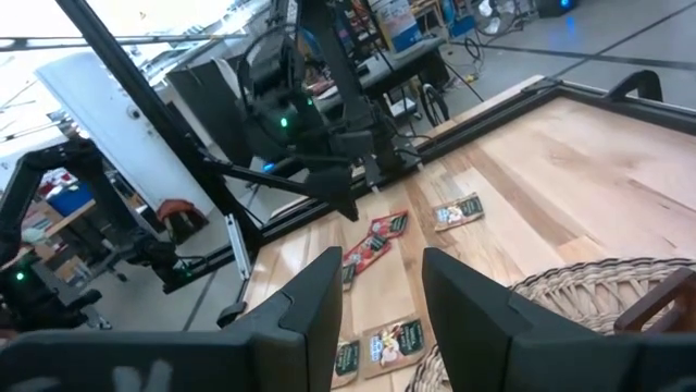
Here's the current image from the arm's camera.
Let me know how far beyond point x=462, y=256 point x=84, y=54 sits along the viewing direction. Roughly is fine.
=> 298 cm behind.
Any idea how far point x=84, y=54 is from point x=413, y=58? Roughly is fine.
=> Best guess: 381 cm.
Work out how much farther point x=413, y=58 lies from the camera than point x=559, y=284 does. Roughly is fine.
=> Point x=413, y=58 is 74 cm farther back.
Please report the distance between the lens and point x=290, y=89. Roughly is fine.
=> The depth is 47 cm.
